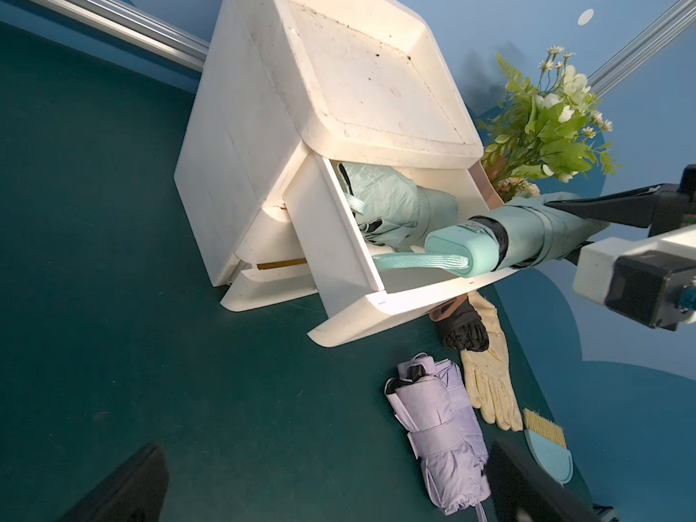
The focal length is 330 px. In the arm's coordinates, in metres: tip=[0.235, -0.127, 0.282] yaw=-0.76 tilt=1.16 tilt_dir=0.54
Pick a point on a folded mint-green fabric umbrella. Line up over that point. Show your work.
Folded mint-green fabric umbrella: at (531, 233)
Where the gripper would land: (163, 480)
Error right in the picture ≈ 0.166 m
Error up in the picture ≈ 0.134 m
Picture right, in the arm's axes = (cos(yaw), sin(yaw)) = (cos(-0.76), sin(-0.76)) = (0.725, -0.689)
Picture up, in the arm's axes = (-sin(yaw), cos(yaw)) = (0.689, 0.725)
Move = error right × picture right + error up × picture up = 0.166 × (0.725, -0.689) + 0.134 × (0.689, 0.725) = (0.213, -0.017) m
New position = tip + move = (0.235, -0.127) + (0.213, -0.017) = (0.448, -0.144) m
Distance to move = √(0.213² + (-0.017)²) = 0.214 m
Lined up to begin with (within 0.02 m)? 0.214 ≥ 0.02, so no
